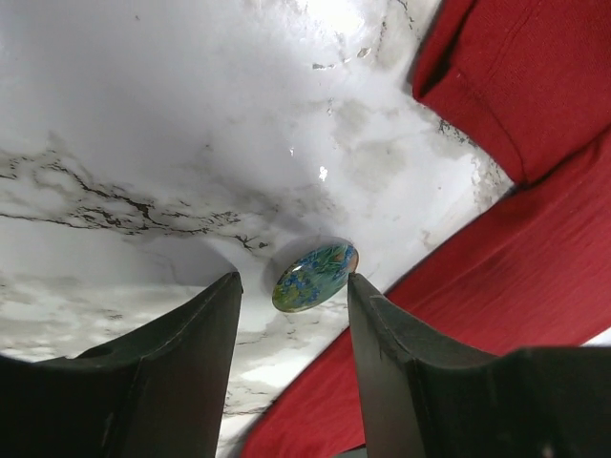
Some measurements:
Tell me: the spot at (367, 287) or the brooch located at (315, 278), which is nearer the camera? The spot at (367, 287)
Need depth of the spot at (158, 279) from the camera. Approx. 13.5 cm
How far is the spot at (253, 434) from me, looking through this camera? Approx. 26.1 cm
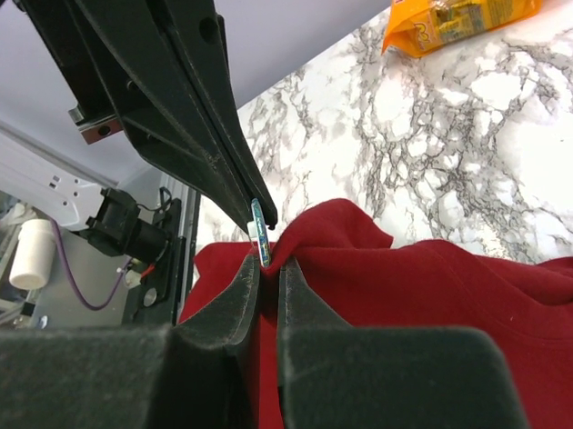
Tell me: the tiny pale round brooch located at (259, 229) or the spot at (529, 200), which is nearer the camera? The tiny pale round brooch located at (259, 229)
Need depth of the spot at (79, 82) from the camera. Approx. 15.7 cm
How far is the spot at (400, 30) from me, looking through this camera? Approx. 43.6 cm
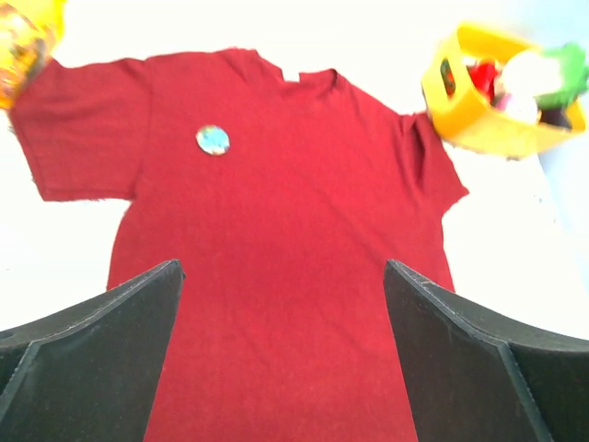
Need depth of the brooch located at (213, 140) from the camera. Approx. 49.6 cm
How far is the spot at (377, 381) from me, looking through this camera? Approx. 46.7 cm
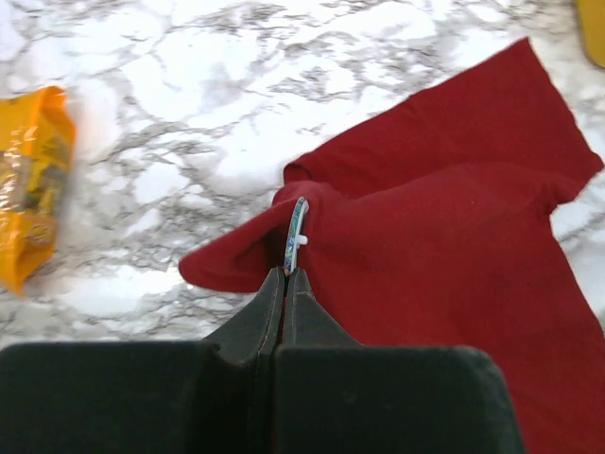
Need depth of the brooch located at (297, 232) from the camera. Approx. 15.2 cm
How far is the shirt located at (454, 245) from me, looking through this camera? Approx. 39.5 cm
